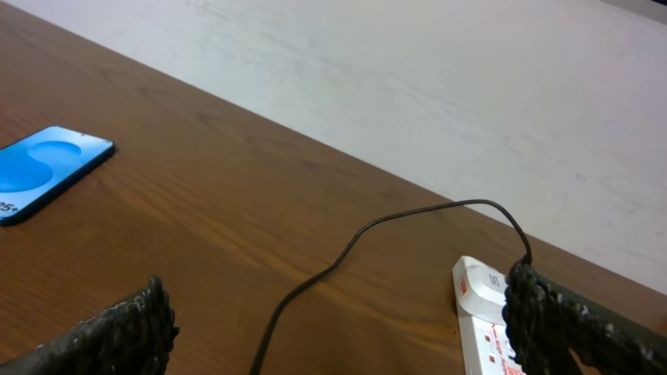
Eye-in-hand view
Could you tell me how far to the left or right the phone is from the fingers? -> 11.2 inches left.
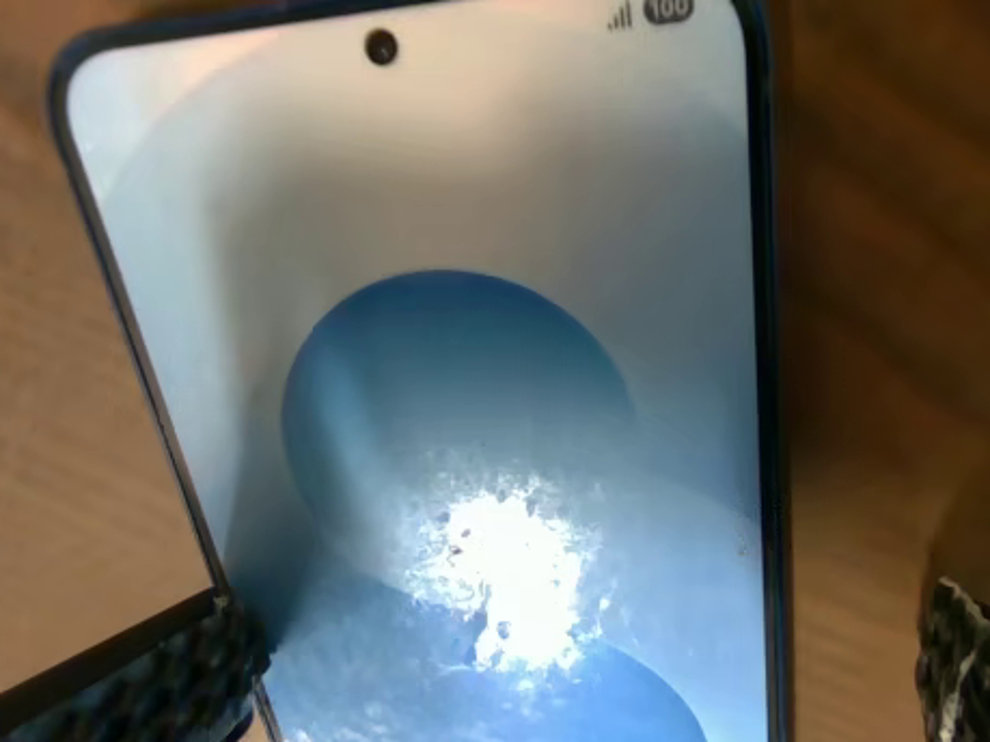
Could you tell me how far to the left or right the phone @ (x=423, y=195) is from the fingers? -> 0.7 inches left.
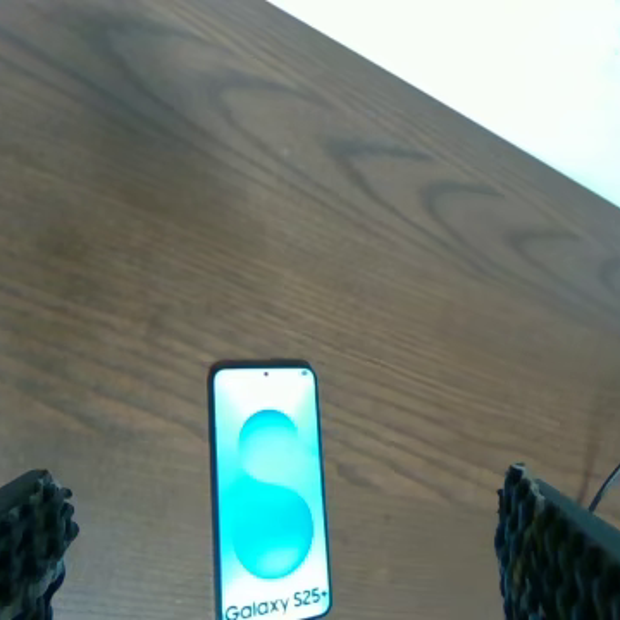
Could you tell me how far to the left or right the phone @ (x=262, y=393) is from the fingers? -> 0.7 inches left.
